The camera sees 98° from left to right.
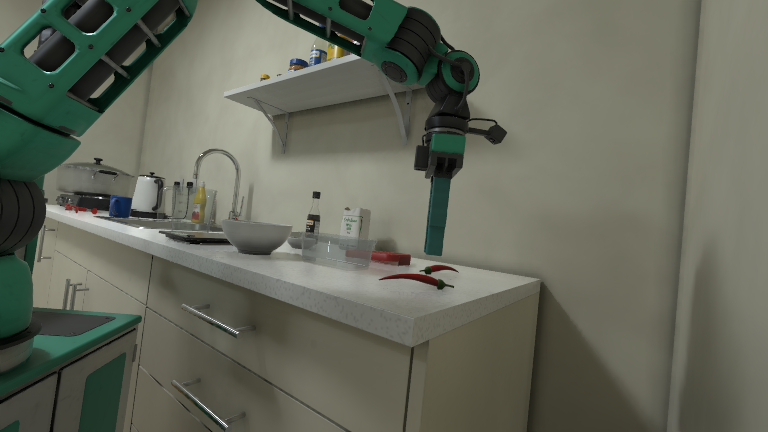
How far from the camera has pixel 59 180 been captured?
1903mm

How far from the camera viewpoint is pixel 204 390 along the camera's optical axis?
2.113 feet

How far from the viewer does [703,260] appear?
0.482m

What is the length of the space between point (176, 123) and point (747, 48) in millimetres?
2647

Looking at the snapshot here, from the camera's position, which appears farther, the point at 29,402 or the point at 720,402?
the point at 29,402

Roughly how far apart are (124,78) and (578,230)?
928mm

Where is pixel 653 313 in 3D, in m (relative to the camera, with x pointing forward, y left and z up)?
(0.707, -0.573, -0.207)

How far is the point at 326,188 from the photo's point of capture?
52.43 inches

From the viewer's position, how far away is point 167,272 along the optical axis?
78.8 centimetres

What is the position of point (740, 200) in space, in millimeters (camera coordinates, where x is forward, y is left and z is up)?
(340, -364, 16)

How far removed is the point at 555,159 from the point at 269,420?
32.96 inches

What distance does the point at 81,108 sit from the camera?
1.385ft

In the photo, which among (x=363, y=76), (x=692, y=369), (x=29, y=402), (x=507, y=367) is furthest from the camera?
(x=363, y=76)

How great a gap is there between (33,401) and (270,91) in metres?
1.114

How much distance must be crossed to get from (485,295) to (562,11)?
31.67 inches

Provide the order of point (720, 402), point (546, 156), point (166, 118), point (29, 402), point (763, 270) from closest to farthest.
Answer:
point (763, 270) → point (720, 402) → point (29, 402) → point (546, 156) → point (166, 118)

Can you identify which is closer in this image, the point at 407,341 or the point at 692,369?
the point at 407,341

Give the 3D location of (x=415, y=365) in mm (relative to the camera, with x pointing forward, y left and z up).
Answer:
(380, -36, -171)

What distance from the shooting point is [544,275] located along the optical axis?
0.837 m

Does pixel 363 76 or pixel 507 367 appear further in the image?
pixel 363 76

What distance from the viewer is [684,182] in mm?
696

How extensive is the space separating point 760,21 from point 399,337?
47.6cm

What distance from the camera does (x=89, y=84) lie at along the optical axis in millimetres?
424
